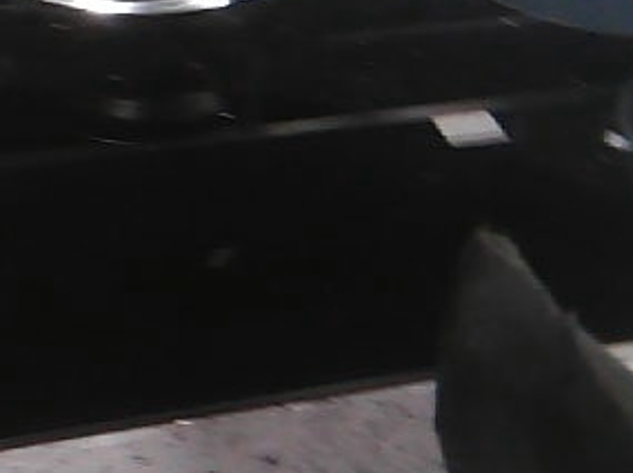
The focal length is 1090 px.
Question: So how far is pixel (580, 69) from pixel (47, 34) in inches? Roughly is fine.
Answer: 7 inches

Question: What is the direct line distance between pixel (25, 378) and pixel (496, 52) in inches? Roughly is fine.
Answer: 8 inches

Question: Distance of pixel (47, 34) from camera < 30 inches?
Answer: Yes

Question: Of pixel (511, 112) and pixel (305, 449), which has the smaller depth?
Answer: Pixel (305, 449)

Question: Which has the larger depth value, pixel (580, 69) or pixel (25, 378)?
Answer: Pixel (580, 69)

